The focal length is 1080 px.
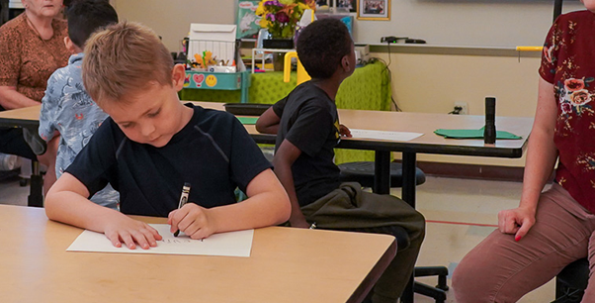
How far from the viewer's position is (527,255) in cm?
237

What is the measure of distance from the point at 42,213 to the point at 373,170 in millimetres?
2150

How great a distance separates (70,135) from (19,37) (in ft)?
5.37

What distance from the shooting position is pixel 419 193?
621 centimetres

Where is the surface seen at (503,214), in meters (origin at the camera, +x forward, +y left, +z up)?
(2.41, -0.45, -0.14)

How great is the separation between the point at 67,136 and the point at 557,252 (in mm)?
1452

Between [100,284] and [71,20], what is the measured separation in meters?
2.17

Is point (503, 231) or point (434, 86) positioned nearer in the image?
point (503, 231)

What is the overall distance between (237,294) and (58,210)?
0.57m

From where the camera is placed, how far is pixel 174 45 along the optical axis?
7.22 metres

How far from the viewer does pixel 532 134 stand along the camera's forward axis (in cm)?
254

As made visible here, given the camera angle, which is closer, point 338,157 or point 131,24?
point 131,24

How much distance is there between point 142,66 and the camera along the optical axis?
6.14 ft

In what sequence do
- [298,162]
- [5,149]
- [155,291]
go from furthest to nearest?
[5,149]
[298,162]
[155,291]

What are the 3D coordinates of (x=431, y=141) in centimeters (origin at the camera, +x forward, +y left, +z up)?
(323, -39, 3)

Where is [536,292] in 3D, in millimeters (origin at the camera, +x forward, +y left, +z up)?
(4032, -863, -514)

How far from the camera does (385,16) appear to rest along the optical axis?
22.3ft

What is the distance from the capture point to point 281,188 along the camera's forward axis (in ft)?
6.32

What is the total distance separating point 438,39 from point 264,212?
5.01 m

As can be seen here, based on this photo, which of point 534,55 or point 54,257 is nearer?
point 54,257

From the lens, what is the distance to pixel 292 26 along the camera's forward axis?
18.0 feet

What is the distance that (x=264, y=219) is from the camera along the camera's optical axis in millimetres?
1859

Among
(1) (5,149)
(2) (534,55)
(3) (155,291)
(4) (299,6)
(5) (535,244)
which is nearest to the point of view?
(3) (155,291)
